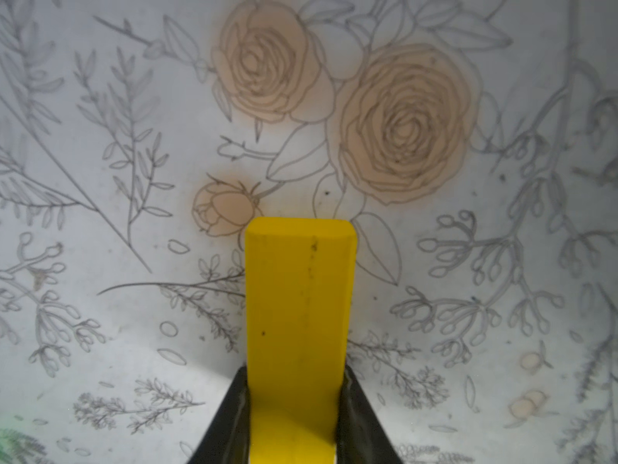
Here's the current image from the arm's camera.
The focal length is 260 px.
Looking through the camera, pixel column 201, row 224 is about 8.0cm away.
A straight line from pixel column 79, row 387 to pixel column 181, row 61 would be 11.9cm long.
The 3D distance between pixel column 201, row 224 and pixel column 286, row 128 comes to 3.8cm.
The camera sees pixel column 79, row 387 at a depth of 9.7cm.
Seen from the camera, pixel column 591, row 294 lies at a depth of 8.9cm.
Pixel column 403, row 70 lies at roughly 7.0cm from the camera.
